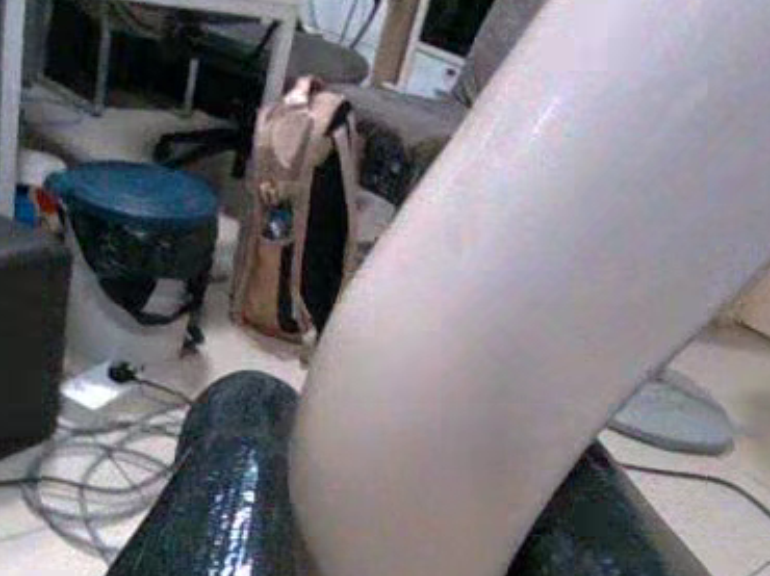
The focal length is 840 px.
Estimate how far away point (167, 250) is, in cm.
119.1
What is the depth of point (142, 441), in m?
1.17
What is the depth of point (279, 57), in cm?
141.4
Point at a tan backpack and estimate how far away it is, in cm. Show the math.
Pixel: (296, 256)
Edges: (284, 338), (322, 87)
Size in pixels = sqrt((322 - 284)^2 + (338 - 87)^2) = 254 px
True size: about 42.5 cm
Depth = focal length * true size / size in pixels = 840 * 42.5 / 254 = 140.6 cm
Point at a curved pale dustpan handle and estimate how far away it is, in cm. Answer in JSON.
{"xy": [496, 296], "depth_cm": 5.9}
